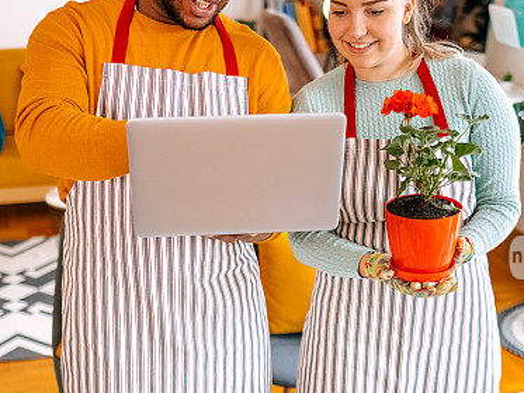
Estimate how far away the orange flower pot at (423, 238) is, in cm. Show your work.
Edge pixels: (418, 194), (418, 282)
True span ≈ 13.1 cm
Apparent span = 282 - 194 = 88 px
Focal length ≈ 1060 px
Distance from the camera = focal length * true span / apparent span = 1060 * 13.1 / 88 = 157.8 cm
